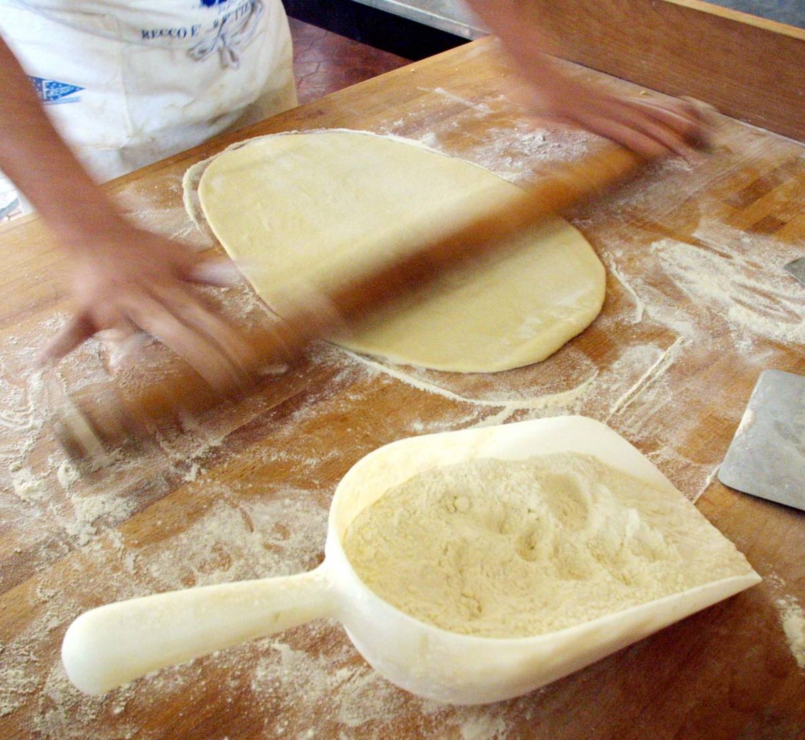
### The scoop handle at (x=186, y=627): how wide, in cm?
It's about 3.0 centimetres across.

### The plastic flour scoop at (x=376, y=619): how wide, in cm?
It's about 10.8 centimetres across.

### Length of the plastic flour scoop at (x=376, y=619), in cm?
32.5 centimetres.

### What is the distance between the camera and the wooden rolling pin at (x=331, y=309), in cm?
Its depth is about 71.7 centimetres.

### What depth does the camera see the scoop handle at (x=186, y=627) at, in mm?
Estimated at 495 millimetres.

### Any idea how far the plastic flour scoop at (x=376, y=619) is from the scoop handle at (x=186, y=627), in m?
0.087 metres or so.

